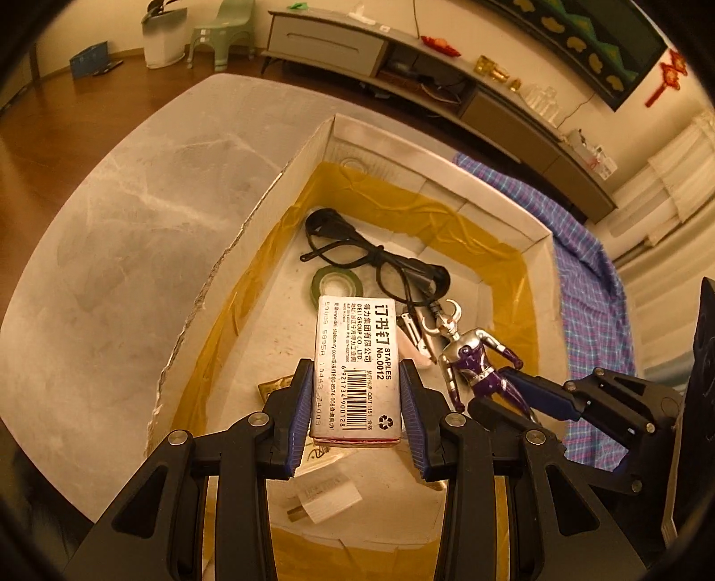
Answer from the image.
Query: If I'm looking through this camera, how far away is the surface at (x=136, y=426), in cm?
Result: 16.4 cm
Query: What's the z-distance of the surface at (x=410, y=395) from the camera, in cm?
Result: 9.1 cm
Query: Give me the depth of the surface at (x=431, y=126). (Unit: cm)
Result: 134.8 cm
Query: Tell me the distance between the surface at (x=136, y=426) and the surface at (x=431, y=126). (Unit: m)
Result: 1.742 m
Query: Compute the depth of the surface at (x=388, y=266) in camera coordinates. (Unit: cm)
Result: 28.4 cm
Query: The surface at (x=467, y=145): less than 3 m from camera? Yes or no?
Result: yes
